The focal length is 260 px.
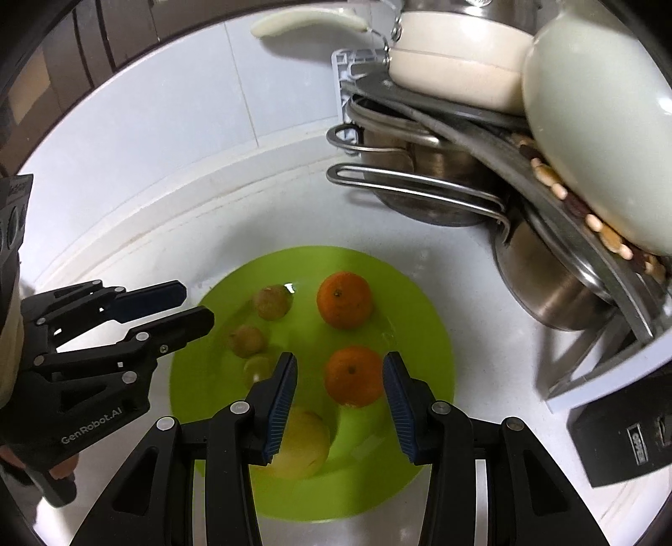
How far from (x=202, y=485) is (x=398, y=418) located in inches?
6.97

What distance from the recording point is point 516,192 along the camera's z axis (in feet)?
0.579

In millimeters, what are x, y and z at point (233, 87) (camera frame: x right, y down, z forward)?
(-135, -253, 233)

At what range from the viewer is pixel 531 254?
16.6cm

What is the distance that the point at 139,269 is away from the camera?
10.85 inches

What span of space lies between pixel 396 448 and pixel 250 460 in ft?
0.376

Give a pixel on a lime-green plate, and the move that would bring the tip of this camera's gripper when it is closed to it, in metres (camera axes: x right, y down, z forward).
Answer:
(432, 336), offset (0.065, -0.001, 0.047)

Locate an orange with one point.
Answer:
(354, 376)

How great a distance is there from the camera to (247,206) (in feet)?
1.031

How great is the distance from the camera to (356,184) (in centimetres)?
20.1

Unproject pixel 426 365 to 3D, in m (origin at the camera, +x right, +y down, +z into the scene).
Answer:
(0.060, 0.054, 0.167)

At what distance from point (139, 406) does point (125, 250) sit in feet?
1.219

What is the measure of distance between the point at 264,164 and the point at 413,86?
23.3 cm

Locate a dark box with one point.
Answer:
(626, 432)

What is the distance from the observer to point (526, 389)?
0.158m

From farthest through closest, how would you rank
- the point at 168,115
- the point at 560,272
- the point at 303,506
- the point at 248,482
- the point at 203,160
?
the point at 203,160 > the point at 168,115 > the point at 560,272 > the point at 303,506 > the point at 248,482

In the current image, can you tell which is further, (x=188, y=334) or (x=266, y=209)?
(x=266, y=209)

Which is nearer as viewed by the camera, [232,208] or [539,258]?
[539,258]

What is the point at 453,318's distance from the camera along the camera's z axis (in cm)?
20.2

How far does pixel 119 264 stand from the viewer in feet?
0.947
